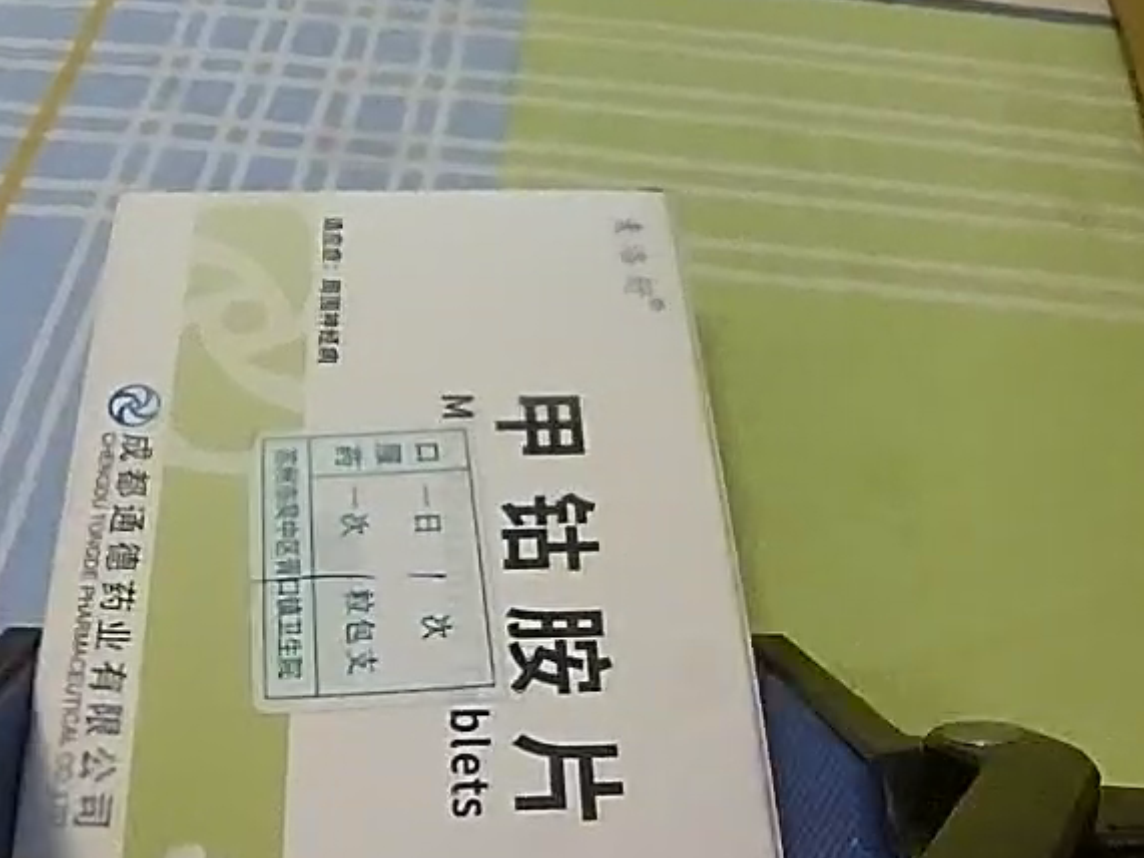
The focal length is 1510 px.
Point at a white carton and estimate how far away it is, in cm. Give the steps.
Pixel: (393, 702)
Edges: (44, 634), (749, 654)
Apparent size = √((749 − 44)² + (654 − 634)²) = 705 px
True size ≈ 6.4 cm
Distance = focal length × true size / apparent size = 1510 × 6.4 / 705 = 13.7 cm
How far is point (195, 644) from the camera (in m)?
0.132
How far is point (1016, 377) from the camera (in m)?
0.201
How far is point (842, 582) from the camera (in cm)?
18.0
